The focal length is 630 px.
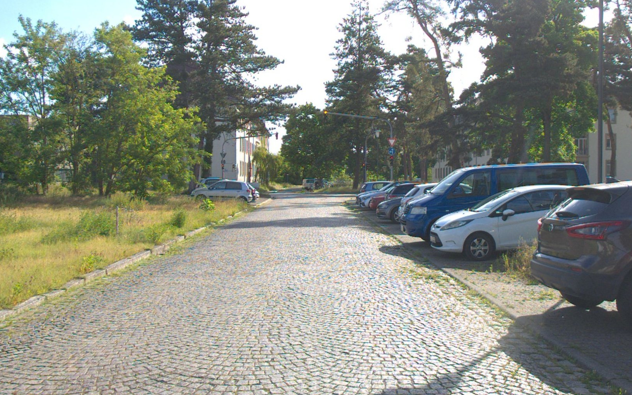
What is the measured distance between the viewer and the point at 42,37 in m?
34.7

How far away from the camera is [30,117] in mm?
39141

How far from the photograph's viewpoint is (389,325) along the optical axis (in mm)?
6743

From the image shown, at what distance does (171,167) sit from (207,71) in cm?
2225

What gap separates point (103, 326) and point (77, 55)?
32059mm

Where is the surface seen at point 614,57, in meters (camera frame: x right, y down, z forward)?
(35.93, -16.07, 74.54)

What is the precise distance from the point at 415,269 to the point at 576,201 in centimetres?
463

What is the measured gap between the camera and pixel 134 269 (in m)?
11.9

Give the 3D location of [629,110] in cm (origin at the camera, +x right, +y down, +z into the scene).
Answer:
(3659, -974, 7250)

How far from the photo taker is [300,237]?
1721 cm

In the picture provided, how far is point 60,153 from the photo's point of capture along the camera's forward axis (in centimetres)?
3405

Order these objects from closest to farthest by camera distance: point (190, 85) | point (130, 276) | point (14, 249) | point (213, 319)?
point (213, 319)
point (130, 276)
point (14, 249)
point (190, 85)

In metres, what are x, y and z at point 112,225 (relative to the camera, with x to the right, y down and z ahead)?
(-5.00, 0.65, 15.48)

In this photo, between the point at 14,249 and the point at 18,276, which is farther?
the point at 14,249

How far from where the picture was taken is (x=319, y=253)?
1358cm

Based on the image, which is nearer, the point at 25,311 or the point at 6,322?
the point at 6,322

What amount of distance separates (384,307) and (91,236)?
29.2 ft

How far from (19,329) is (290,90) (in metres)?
52.8

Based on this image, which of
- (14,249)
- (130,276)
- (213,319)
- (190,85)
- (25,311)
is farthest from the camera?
(190,85)

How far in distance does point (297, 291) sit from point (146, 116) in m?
28.7

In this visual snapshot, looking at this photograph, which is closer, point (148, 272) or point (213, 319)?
point (213, 319)

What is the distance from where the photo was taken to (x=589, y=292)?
22.0 ft

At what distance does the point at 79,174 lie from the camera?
35.2 m
